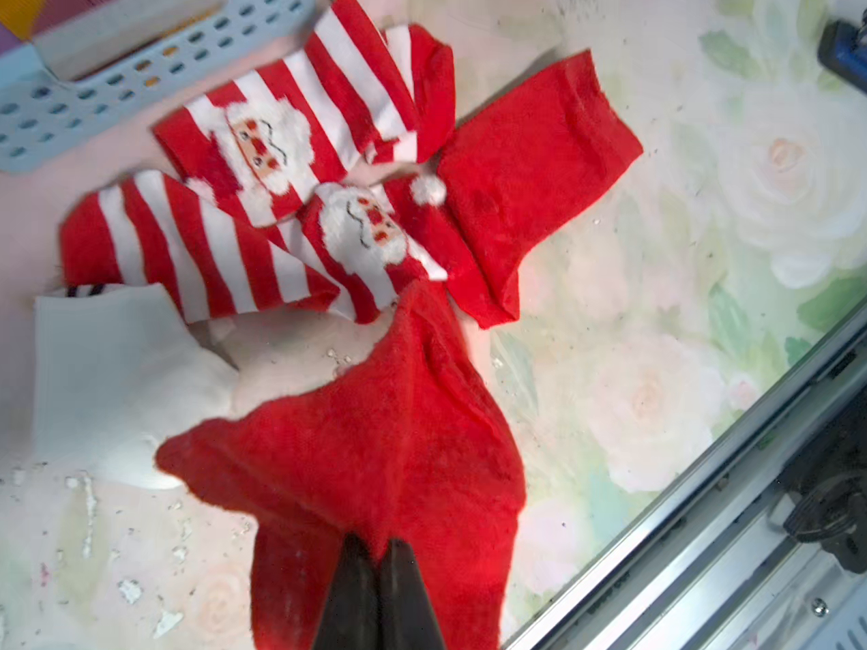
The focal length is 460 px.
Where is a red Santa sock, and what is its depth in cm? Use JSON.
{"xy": [142, 234], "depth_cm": 24.4}
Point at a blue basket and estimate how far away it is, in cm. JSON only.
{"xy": [9, 111], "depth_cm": 20.2}
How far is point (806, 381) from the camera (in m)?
0.306
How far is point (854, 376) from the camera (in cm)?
30.8
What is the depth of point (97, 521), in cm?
23.4
